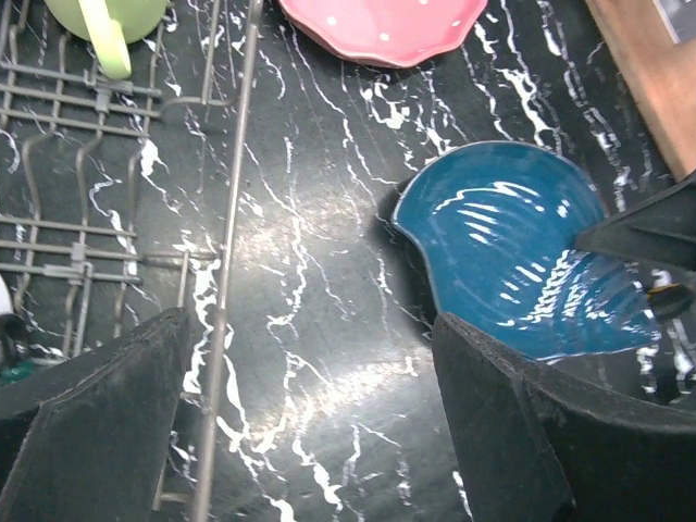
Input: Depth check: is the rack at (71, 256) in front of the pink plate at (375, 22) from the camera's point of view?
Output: yes
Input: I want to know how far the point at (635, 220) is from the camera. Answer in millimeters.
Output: roughly 347mm
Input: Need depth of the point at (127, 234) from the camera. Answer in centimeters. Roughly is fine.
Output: roughly 31cm
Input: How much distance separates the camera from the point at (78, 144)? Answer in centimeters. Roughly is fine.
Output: roughly 30cm
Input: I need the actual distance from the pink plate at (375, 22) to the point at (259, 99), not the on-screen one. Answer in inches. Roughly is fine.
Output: roughly 5in
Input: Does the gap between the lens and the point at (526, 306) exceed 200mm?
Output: yes
